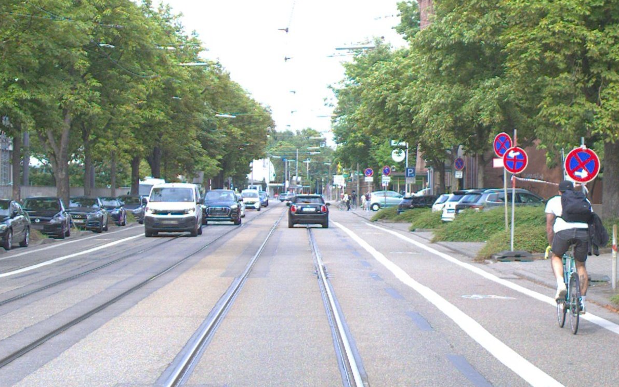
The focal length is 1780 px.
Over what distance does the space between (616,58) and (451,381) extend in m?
28.5

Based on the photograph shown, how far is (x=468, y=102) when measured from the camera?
229 feet

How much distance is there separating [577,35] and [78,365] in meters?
27.8

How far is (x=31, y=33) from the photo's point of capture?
155 feet

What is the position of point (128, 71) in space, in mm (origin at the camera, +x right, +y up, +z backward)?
(-7082, 4717, -69539)

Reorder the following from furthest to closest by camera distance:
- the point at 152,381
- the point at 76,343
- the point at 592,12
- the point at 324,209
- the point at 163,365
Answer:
the point at 324,209 > the point at 592,12 > the point at 76,343 > the point at 163,365 > the point at 152,381

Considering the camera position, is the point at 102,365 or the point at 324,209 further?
the point at 324,209

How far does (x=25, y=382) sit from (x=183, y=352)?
9.22 feet

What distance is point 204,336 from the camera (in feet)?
60.7

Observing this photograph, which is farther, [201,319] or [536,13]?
[536,13]

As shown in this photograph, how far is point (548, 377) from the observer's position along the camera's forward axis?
15.0m

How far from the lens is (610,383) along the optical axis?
14.6m

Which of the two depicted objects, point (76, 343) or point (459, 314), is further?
point (459, 314)

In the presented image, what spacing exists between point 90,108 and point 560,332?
46.0m

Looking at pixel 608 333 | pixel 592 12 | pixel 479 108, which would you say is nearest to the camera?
pixel 608 333

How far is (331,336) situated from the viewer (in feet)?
61.2

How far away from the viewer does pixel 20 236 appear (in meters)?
50.5

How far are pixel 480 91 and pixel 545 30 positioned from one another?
27.8 m

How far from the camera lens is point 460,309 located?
23.5 metres

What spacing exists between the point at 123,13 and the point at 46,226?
13294 millimetres

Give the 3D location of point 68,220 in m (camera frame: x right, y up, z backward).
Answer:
(-8.27, -0.92, -61.09)

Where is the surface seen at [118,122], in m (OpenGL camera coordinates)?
(-8.22, 3.04, -76.66)

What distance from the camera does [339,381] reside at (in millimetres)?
14271
